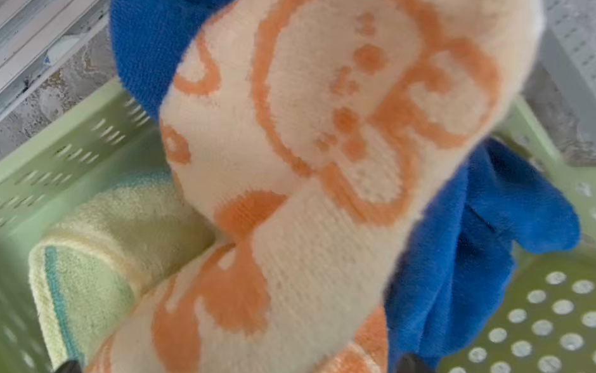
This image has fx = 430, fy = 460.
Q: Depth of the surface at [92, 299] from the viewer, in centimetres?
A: Its depth is about 14.7 centimetres.
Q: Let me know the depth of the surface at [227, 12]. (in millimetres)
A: It's 105 millimetres away.
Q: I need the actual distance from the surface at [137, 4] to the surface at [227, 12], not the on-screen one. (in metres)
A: roughly 0.032 metres
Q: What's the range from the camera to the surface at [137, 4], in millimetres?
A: Looks like 116 millimetres.
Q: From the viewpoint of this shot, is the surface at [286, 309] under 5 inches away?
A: yep
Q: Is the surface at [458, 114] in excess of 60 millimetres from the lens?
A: yep
